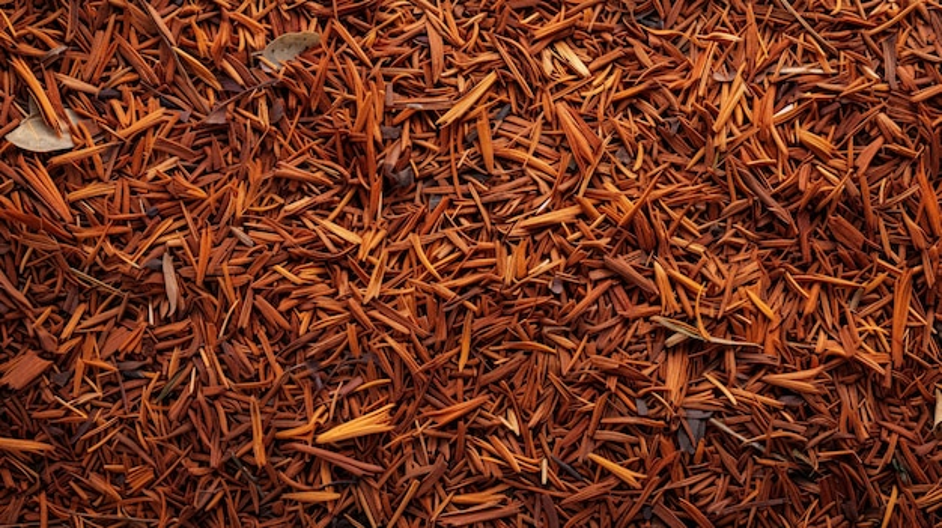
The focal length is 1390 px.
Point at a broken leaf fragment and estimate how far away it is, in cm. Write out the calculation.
Position in the image: (289, 47)
Edges: (264, 57), (319, 35)
Apparent size = sqrt((319 - 264)**2 + (57 - 35)**2) = 59 px
True size ~ 3.9 cm
Depth = focal length * true size / apparent size = 1390 * 3.9 / 59 = 91.9 cm
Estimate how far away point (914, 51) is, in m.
0.91
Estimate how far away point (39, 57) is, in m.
0.90
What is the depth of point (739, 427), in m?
0.88
